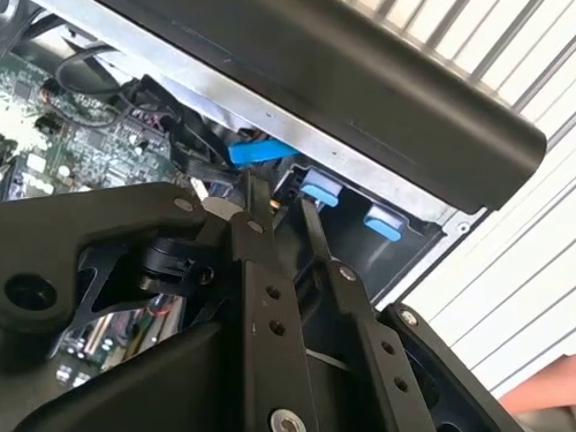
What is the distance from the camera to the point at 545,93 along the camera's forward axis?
1.044 ft

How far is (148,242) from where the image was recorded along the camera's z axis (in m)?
0.10

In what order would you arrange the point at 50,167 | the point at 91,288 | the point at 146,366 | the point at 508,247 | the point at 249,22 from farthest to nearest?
the point at 508,247
the point at 50,167
the point at 249,22
the point at 91,288
the point at 146,366

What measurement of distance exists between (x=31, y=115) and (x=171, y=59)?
22.9 centimetres

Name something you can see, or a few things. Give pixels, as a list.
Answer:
- blue disk wire [260,152]

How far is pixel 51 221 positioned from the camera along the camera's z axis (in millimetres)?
82

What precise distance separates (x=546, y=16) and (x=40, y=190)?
1.255 feet

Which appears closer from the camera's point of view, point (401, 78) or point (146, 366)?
point (146, 366)

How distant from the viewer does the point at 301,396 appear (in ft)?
0.24

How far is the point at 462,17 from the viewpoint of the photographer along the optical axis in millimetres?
293

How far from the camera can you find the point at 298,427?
6.7 centimetres

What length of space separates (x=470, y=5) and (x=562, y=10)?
0.06 metres

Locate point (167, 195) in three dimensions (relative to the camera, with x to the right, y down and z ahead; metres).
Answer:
(-0.030, -0.005, 0.113)

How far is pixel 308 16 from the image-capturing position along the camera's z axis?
0.15 metres

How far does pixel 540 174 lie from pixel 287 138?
26.0cm

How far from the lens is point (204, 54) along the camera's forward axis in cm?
15.5

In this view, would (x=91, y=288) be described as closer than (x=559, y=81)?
Yes

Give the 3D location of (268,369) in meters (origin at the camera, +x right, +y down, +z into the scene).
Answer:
(-0.003, 0.025, 0.075)
